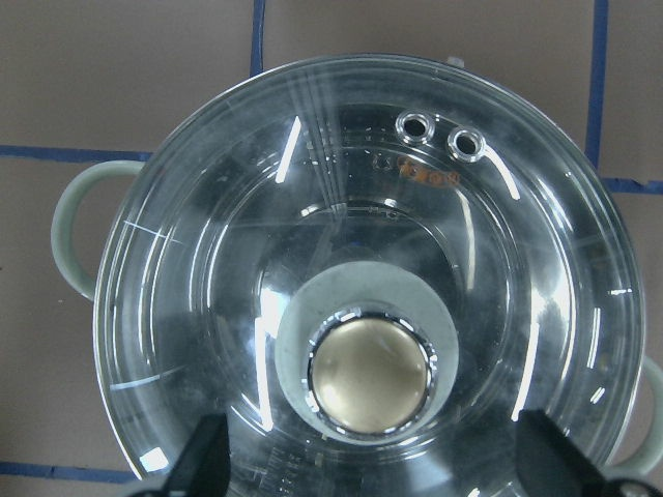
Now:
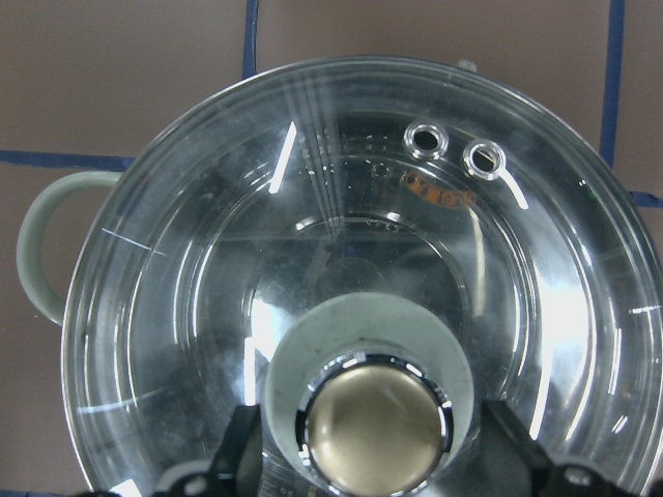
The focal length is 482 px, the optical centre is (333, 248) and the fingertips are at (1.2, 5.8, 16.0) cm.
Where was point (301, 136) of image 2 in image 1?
[305, 129]
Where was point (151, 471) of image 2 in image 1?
[175, 432]
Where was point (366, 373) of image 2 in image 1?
[361, 325]
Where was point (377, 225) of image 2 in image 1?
[378, 212]
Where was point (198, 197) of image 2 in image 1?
[213, 181]
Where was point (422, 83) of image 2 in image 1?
[412, 77]
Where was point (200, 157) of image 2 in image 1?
[215, 146]
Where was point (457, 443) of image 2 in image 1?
[443, 394]
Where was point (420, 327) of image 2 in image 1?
[410, 291]
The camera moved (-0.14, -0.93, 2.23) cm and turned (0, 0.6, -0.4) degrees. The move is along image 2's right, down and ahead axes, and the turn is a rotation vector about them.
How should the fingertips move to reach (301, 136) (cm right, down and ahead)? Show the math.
Match in image 1: (305, 129)
Lens distortion: small
Without the rotation = (305, 129) rotated by (0, -0.6, 0.4) degrees = (301, 129)
Parallax in y = 129 - 136 = -7 px, too small to triangulate
Depth by eye: about 20.7 cm
Right of the camera = (x - centre x) * depth / focal length = (301 - 333) * 20.7 / 482 = -1.4 cm
Down from the camera = (y - centre y) * depth / focal length = (136 - 248) * 20.7 / 482 = -4.8 cm
Offset = (right, down, depth) - fingertips = (-1.4, -4.8, 20.7) - (1.2, 5.8, 16.0) = (-2.6, -10.6, 4.7) cm
If I closed now, would that point be between the fingertips? no
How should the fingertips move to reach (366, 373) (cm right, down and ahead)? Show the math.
Match in image 1: (361, 325)
Lens distortion: small
Without the rotation = (361, 325) rotated by (0, -0.6, 0.4) degrees = (355, 325)
Parallax in y = 325 - 373 = -48 px
Pixels from centre = 325 - 248 = 77 px
Depth = (focal length * move down - pixels from centre * move ahead) / parallax = (482 * (-0.93) - 77 * 2.23) / (-48) = (-448.26 - 171.71) / (-48) = -619.97 / (-48) = 12.9 cm
Right of the camera = (x - centre x) * depth / focal length = (366 - 333) * 12.9 / 482 = 0.9 cm
Down from the camera = (y - centre y) * depth / focal length = (373 - 248) * 12.9 / 482 = 3.3 cm
Offset = (right, down, depth) - fingertips = (0.9, 3.3, 12.9) - (1.2, 5.8, 16.0) = (-0.3, -2.5, -3.1) cm
If I closed now, would that point be between the fingertips? no
